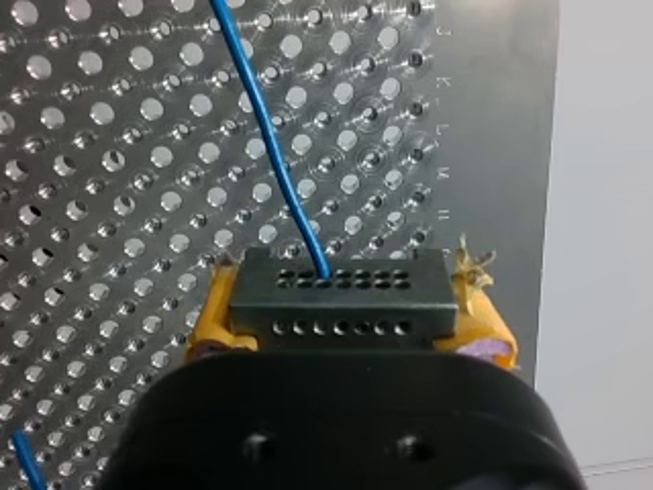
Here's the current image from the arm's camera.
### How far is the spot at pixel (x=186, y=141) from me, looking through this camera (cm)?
29.2 centimeters

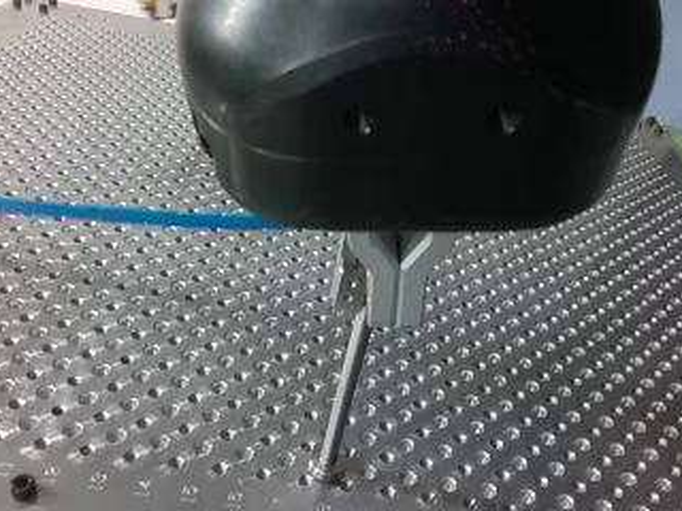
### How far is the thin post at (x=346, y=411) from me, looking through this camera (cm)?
28.6 centimeters

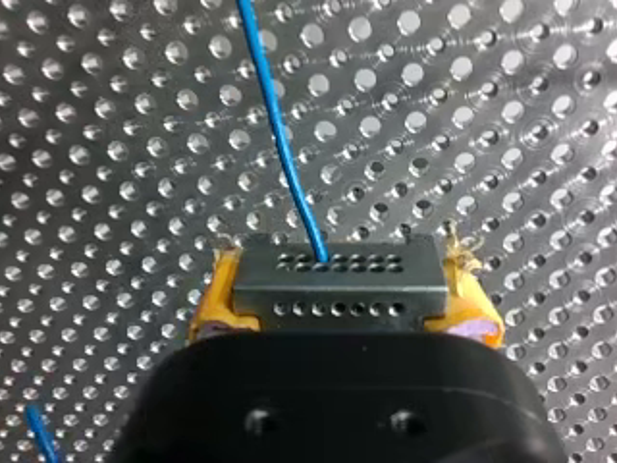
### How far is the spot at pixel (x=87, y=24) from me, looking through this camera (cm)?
27.8 centimeters

